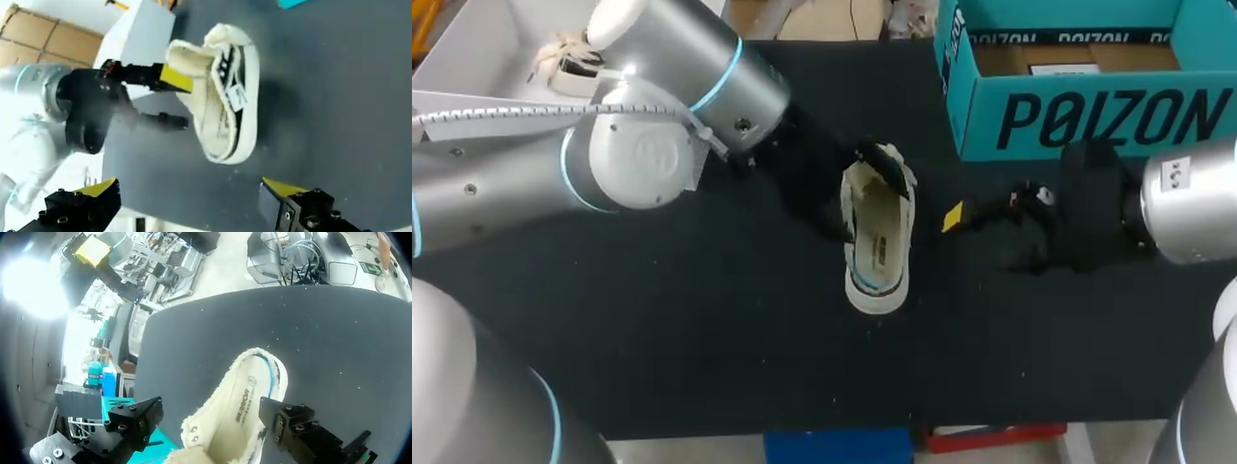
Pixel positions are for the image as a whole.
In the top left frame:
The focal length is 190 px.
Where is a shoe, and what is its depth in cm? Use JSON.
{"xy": [226, 105], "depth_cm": 24.9}
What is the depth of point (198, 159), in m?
0.36
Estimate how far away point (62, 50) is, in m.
1.29
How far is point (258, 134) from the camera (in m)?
0.28
